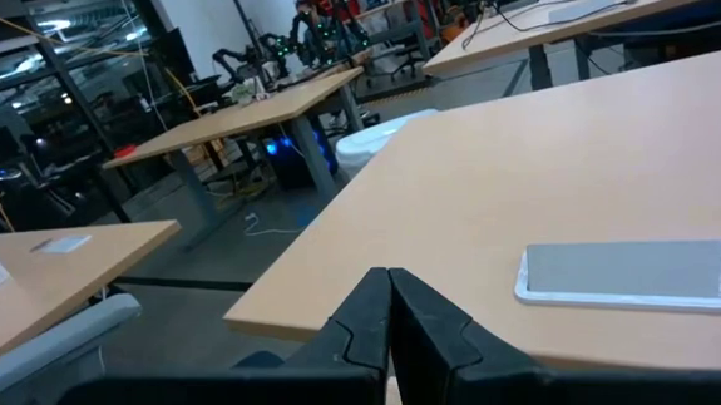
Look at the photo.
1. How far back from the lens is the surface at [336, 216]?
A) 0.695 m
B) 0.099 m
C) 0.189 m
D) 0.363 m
A) 0.695 m
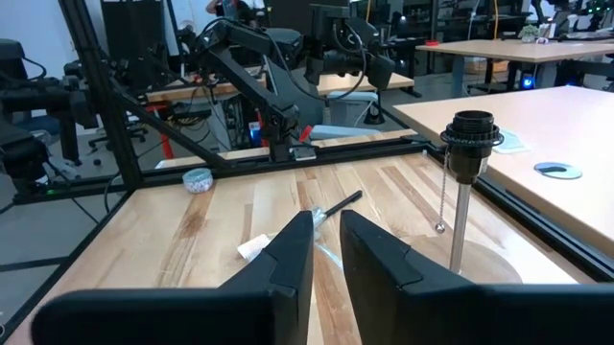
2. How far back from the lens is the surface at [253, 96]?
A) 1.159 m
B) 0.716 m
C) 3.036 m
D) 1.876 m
B) 0.716 m
